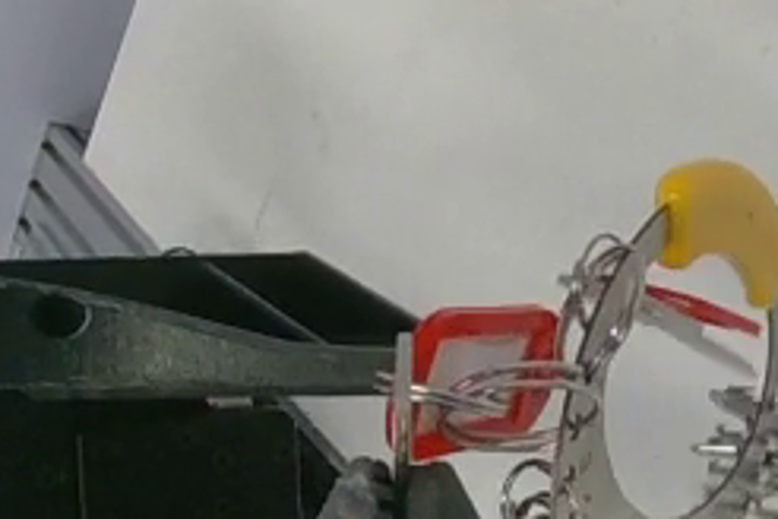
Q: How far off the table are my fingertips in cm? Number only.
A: 26.5
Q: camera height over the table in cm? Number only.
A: 36.4
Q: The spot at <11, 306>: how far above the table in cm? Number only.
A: 27.8
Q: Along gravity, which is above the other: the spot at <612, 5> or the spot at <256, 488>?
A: spot at <256, 488>
